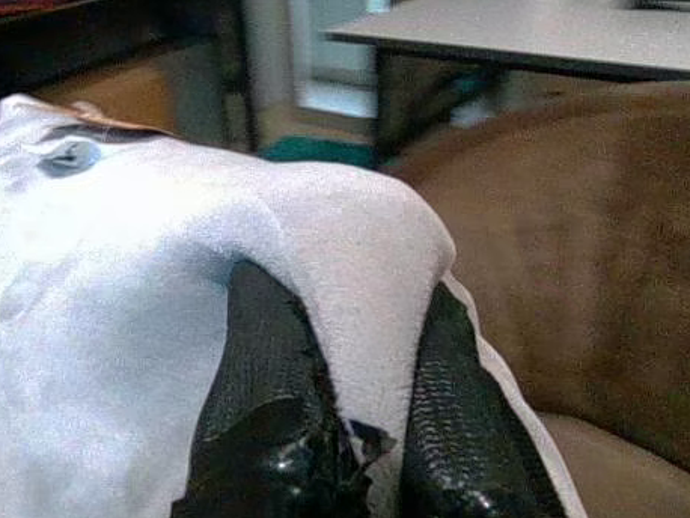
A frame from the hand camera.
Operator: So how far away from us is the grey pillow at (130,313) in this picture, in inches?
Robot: 4.2 inches
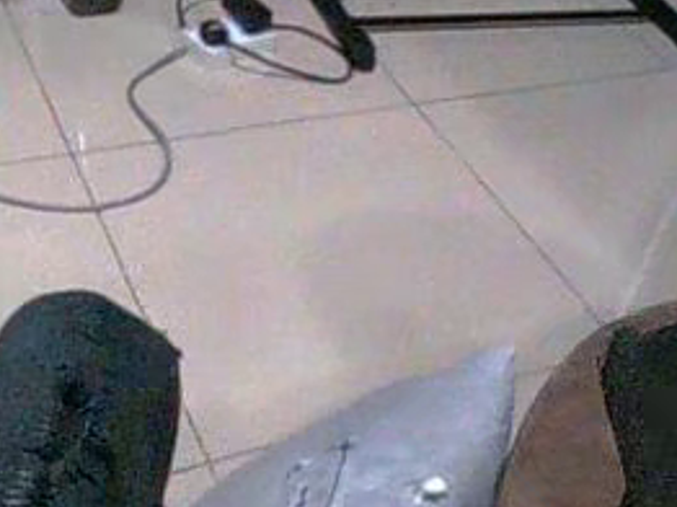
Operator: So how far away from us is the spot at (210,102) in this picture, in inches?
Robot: 62.0 inches
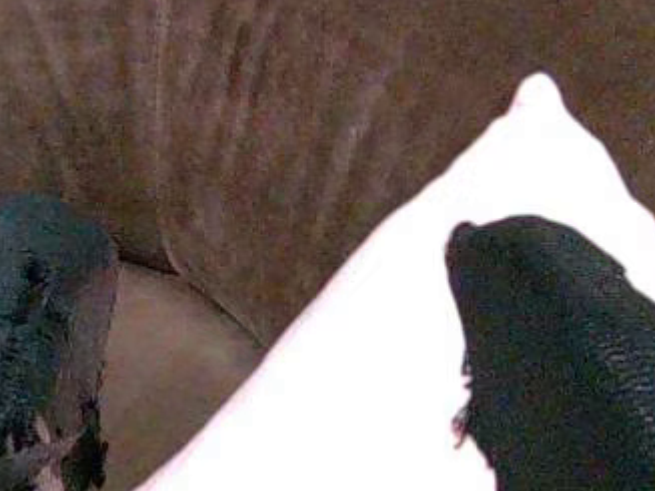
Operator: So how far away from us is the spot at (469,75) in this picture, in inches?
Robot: 17.8 inches
